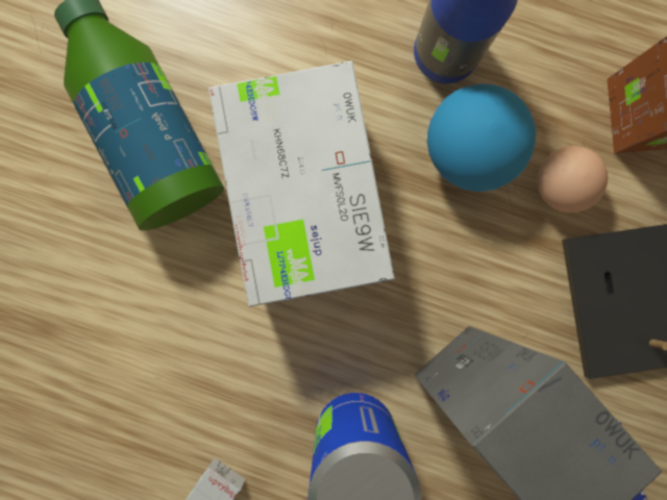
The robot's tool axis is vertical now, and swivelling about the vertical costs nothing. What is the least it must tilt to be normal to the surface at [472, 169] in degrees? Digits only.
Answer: 50
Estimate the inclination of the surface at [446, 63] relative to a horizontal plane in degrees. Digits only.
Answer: 90
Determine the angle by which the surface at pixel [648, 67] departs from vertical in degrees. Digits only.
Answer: 0
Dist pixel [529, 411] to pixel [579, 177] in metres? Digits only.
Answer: 0.193
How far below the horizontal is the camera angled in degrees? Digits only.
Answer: 88
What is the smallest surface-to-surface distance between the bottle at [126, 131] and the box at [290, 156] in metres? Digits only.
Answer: 0.008
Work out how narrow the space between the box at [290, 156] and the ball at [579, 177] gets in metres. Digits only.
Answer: 0.109
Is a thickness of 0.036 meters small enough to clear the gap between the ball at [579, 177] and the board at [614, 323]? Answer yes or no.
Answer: no
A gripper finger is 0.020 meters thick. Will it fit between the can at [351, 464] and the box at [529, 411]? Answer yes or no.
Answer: yes
